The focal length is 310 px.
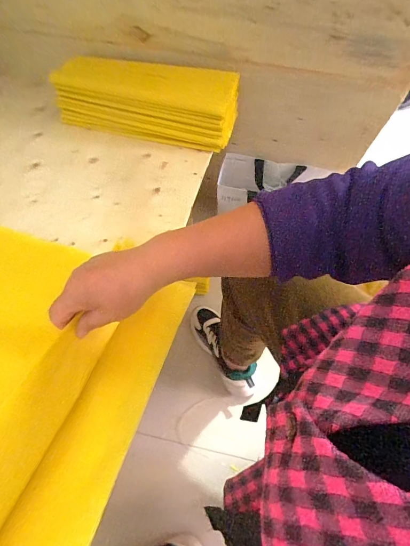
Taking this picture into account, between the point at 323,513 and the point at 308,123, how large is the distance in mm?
861

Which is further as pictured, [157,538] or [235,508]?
[157,538]

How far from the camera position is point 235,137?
0.917 metres

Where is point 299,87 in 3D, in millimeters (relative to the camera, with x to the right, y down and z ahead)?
(217, -428, 724)

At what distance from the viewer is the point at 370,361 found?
0.176 meters

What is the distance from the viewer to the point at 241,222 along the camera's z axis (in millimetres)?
302

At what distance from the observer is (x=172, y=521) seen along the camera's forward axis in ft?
2.165

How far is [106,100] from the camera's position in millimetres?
668

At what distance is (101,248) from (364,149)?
74.2 centimetres

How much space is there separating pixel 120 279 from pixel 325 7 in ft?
2.028

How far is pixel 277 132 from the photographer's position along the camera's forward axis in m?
0.864

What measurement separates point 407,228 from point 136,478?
0.723m

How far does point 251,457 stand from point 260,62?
2.899ft

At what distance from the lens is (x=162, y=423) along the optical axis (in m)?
0.751

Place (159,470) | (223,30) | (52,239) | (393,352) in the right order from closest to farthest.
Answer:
(393,352), (52,239), (223,30), (159,470)

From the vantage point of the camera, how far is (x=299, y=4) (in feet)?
1.834

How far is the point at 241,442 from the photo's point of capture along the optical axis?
738 mm

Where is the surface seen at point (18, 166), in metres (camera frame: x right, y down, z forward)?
(-0.378, -0.218, 0.639)

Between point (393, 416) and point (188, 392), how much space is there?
0.693 m

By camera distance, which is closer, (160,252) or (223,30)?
(160,252)

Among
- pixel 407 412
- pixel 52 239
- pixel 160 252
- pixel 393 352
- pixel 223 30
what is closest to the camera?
pixel 407 412

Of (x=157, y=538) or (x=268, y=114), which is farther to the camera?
(x=268, y=114)

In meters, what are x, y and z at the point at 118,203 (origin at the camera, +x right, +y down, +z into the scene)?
(-0.163, -0.131, 0.594)
